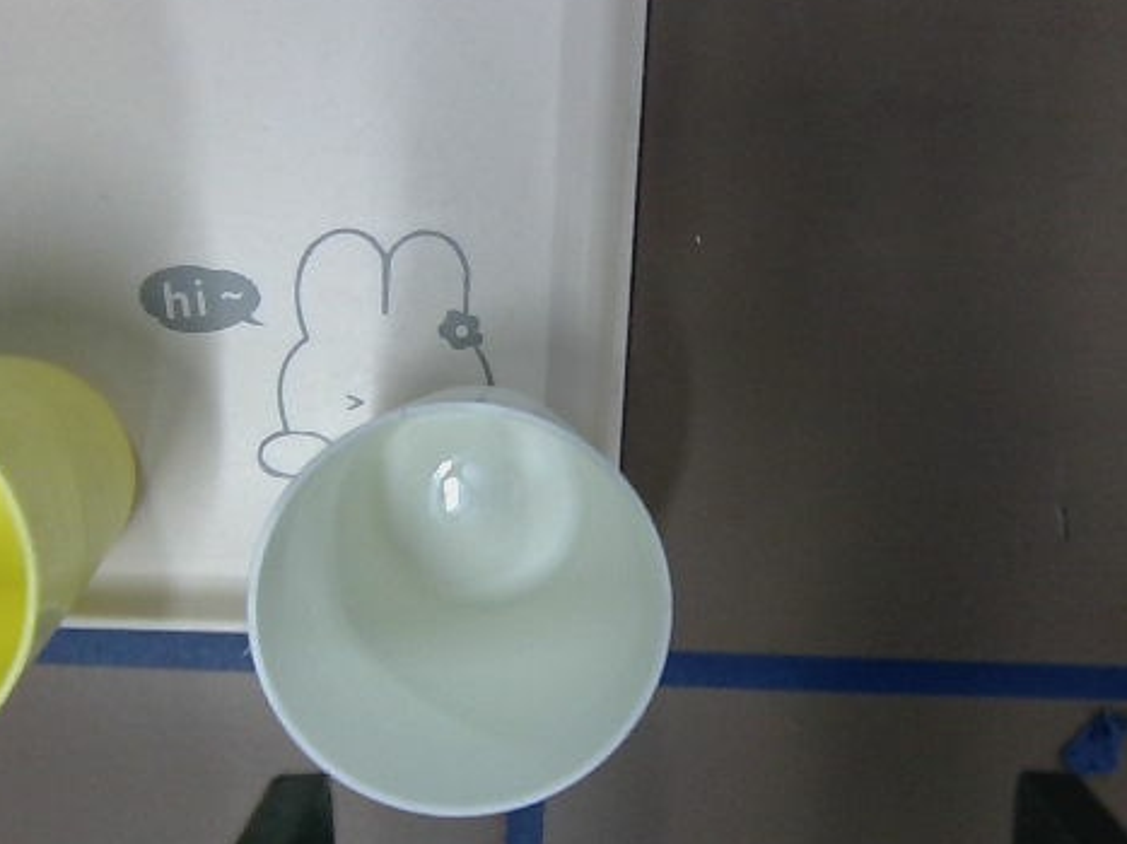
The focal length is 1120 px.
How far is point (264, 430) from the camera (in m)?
0.251
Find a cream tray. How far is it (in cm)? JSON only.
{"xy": [423, 97], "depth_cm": 24.0}
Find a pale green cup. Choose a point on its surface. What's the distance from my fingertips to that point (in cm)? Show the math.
Where the fingertips would meet: at (683, 793), depth ≈ 16.0 cm
Pale green cup: at (459, 618), depth ≈ 24.1 cm
Forward = object depth − fingertip depth = 24.1 − 16.0 = 8.1 cm
Right of the fingertips ≈ -4.2 cm
Down from the fingertips ≈ -0.8 cm
Straight-line distance = √(forward² + right² + down²) = √(8.1² + (-4.2)² + (-0.8)²) = 9.2 cm
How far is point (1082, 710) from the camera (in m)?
0.279
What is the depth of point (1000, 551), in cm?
27.1
